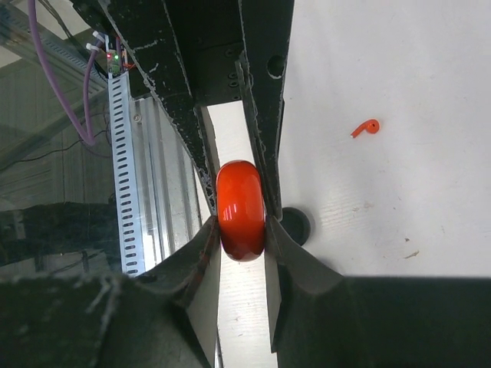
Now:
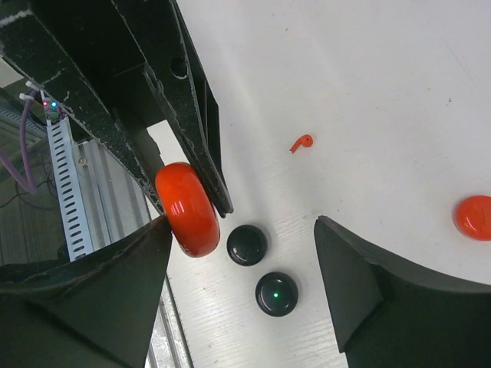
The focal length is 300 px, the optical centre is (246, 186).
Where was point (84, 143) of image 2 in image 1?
[141, 100]
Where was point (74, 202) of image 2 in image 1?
[125, 158]
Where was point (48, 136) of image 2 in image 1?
[108, 89]
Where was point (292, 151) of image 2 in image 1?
[354, 136]
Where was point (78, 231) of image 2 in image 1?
[127, 186]
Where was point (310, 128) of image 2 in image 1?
[379, 113]
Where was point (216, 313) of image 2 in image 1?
[247, 289]
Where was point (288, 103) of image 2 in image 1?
[358, 81]
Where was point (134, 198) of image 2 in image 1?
[182, 163]
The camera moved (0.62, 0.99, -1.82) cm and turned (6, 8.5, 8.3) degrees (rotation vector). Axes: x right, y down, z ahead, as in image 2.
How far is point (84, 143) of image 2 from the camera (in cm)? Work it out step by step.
Match in image 1: (141, 100)
Lens distortion: small
Without the rotation = (141, 100) rotated by (-6, -8.5, -8.3) degrees = (81, 148)
Disparity in y = 148 - 143 = 5 px, too small to triangulate
Estimated depth ≈ 45.2 cm
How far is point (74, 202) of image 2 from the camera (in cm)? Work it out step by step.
Match in image 1: (125, 158)
Lens distortion: small
Without the rotation = (125, 158) rotated by (-6, -8.5, -8.3) degrees = (69, 211)
Disparity in y = 211 - 202 = 9 px, too small to triangulate
Estimated depth ≈ 43.5 cm
